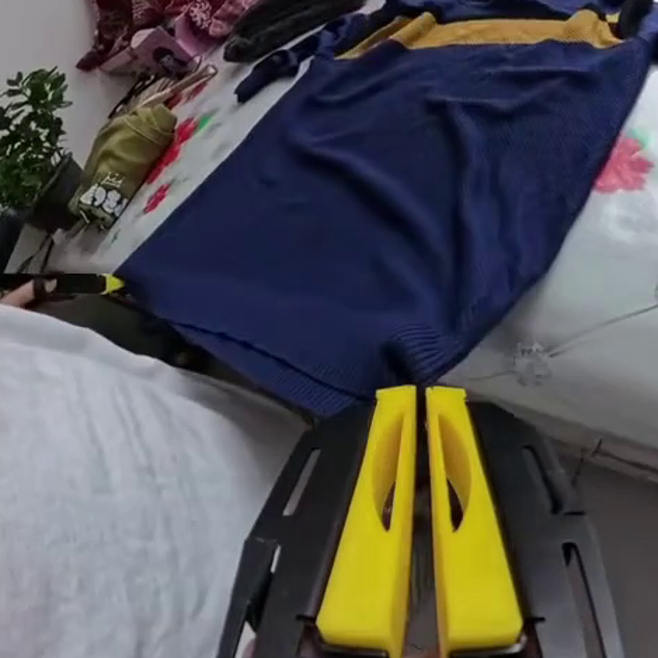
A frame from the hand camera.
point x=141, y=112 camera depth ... 39.7 inches
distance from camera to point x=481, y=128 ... 15.6 inches
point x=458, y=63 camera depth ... 18.6 inches
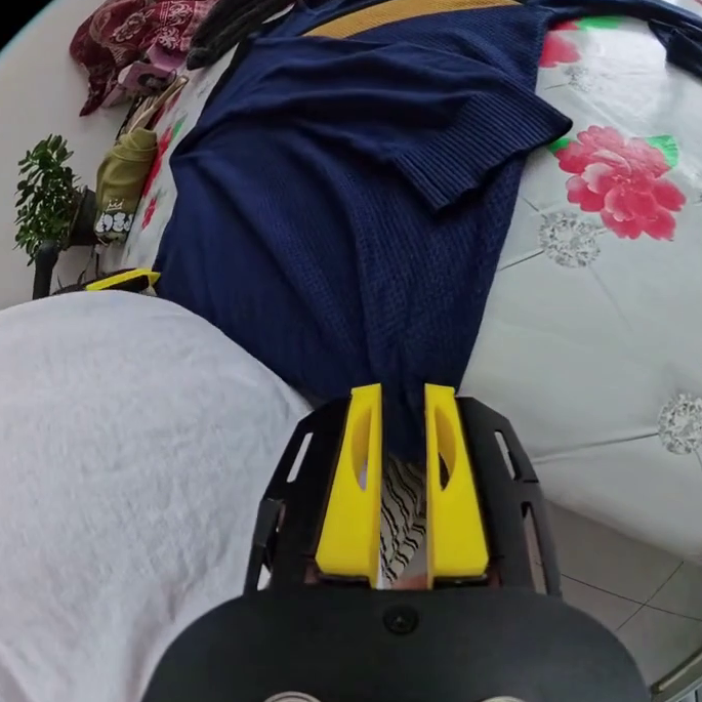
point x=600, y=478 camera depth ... 5.3 inches
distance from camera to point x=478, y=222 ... 7.1 inches
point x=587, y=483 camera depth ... 5.6 inches
